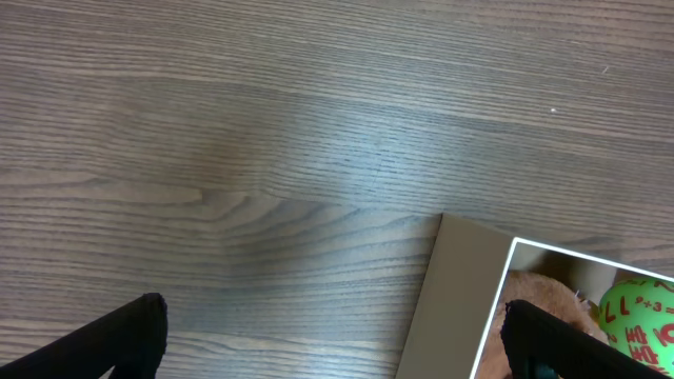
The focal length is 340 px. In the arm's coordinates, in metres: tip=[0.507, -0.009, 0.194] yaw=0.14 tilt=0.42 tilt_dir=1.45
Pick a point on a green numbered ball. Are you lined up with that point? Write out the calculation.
Green numbered ball: pixel (637, 303)
Spot straight below the gripper: (310, 217)
Offset right in the image: about 0.218 m
Offset up in the image: about -0.047 m
Image right, in the arm's axes = (cos(yaw), sin(yaw)) = (cos(0.14), sin(0.14)) = (0.990, 0.140)
Image up, in the arm's axes = (-sin(yaw), cos(yaw)) = (-0.140, 0.990)
Move = offset right * image right + offset up * image up = 0.218 * (0.990, 0.140) + (-0.047) * (-0.140, 0.990) = (0.222, -0.016) m
Target = tip + move = (0.507, -0.009) + (0.222, -0.016) = (0.729, -0.025) m
Distance to move = sqrt(0.222^2 + (-0.016)^2) = 0.223 m
Lined up (within 0.02 m)? 0.223 >= 0.02, so no
